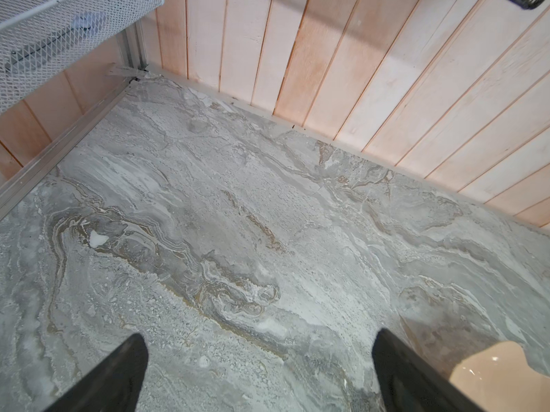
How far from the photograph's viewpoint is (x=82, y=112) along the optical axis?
0.38 meters

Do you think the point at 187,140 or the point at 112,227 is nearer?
the point at 112,227

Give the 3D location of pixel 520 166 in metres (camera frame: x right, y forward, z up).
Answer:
(0.447, 0.457, 0.067)

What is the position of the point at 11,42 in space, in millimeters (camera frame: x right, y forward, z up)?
(-219, 181, 127)

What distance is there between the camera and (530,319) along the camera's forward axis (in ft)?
1.25

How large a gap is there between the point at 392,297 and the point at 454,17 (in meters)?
0.36

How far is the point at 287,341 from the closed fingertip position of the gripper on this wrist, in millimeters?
195

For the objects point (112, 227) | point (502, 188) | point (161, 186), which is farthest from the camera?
point (502, 188)

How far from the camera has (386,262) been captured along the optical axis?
356 mm

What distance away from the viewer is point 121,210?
281 mm

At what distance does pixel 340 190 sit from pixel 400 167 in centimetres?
19.5

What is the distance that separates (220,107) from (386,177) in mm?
333

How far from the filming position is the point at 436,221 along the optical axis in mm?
431

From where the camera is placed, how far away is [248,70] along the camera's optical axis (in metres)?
0.43

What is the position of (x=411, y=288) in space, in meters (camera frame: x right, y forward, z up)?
(0.197, 0.346, -0.113)

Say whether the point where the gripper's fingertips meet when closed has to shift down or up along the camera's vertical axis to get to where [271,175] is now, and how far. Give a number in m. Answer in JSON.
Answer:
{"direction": "up", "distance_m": 0.098}

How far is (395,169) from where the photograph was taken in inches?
18.62

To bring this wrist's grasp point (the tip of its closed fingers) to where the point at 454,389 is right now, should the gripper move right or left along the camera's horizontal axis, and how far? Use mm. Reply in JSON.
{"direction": "right", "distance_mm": 57}

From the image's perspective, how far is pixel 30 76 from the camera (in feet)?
0.61

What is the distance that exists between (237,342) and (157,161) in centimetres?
25.4

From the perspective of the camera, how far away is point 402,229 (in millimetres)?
398

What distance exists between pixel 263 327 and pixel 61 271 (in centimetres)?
22.8

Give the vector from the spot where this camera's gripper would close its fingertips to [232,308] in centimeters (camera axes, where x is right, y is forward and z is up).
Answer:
(-4.3, 17.1, -5.8)

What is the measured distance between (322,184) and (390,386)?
0.33 metres

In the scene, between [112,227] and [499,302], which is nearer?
[112,227]

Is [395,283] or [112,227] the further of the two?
[395,283]

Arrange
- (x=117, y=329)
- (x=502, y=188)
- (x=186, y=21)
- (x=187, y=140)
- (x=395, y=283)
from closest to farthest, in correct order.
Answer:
(x=117, y=329), (x=395, y=283), (x=187, y=140), (x=186, y=21), (x=502, y=188)
